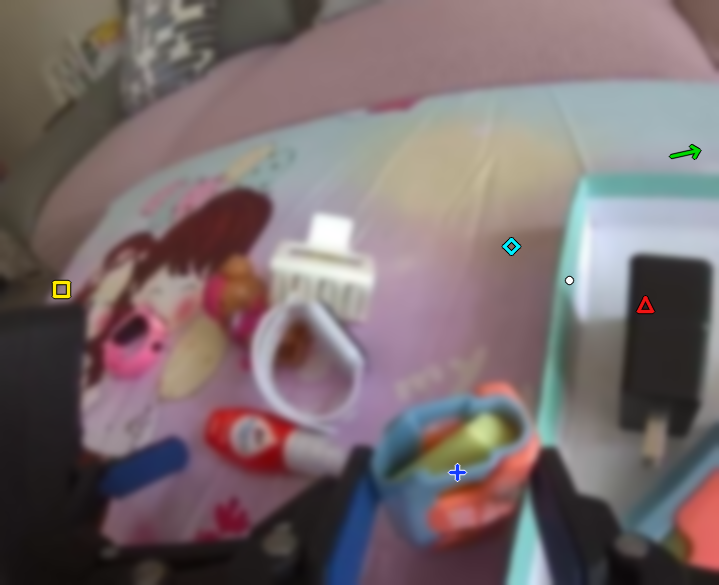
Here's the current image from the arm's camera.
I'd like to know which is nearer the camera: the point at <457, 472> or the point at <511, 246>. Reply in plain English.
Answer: The point at <457, 472> sits closer.
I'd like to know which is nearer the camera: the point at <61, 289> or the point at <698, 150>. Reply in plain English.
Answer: The point at <698, 150> is closest.
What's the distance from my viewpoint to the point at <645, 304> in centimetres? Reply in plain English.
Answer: Its depth is about 12 centimeters.
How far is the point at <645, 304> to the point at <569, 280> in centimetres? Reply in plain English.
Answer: Close to 4 centimeters.
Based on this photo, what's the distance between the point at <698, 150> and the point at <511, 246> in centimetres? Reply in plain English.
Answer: Around 13 centimeters, point to point.
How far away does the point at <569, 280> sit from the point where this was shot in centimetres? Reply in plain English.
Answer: Its depth is about 16 centimeters.
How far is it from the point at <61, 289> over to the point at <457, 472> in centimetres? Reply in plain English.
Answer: About 56 centimeters.
